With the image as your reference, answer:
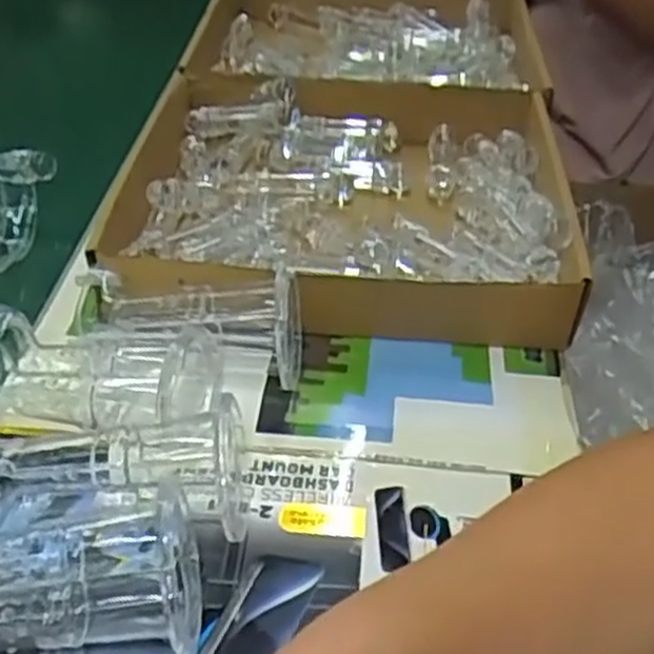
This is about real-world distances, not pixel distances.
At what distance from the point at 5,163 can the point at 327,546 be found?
1.275ft

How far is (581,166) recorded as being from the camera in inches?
38.51

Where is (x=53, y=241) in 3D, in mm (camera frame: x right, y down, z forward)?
(-212, -66, 644)

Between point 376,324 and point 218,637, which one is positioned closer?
point 218,637

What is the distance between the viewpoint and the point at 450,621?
11.48 inches

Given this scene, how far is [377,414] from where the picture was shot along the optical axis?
48.5cm

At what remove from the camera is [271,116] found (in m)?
0.69

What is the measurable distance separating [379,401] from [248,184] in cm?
23.7

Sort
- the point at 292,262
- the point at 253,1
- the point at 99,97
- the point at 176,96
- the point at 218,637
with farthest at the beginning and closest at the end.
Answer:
the point at 99,97, the point at 253,1, the point at 176,96, the point at 292,262, the point at 218,637

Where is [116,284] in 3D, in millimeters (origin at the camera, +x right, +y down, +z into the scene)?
(-127, -25, 501)

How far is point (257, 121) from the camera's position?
69.3 cm

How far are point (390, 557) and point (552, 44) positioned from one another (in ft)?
2.29

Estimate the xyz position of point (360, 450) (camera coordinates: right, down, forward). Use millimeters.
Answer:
(19, 68, 464)

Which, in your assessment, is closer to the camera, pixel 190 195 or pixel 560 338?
pixel 560 338

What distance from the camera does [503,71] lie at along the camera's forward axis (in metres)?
0.80

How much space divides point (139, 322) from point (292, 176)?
8.40 inches

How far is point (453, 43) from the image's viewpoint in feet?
2.75

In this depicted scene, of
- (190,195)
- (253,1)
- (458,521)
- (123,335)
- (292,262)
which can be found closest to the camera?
(458,521)

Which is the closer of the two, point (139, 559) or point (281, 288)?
point (139, 559)

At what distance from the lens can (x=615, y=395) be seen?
0.74 metres

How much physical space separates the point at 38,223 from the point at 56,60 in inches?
38.76

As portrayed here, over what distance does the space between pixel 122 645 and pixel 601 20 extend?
0.79 meters

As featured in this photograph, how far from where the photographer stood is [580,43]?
0.92 m
